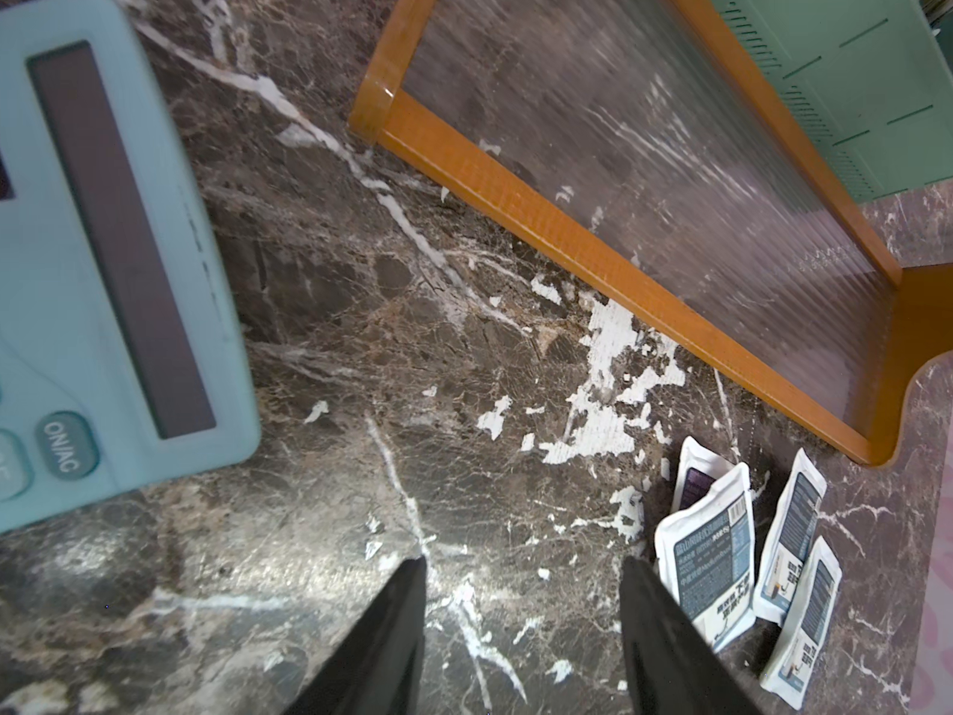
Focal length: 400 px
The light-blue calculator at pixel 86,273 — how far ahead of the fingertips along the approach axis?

0.043 metres

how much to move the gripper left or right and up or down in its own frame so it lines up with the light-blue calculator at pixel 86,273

0.117 metres to the left; 0.057 metres up

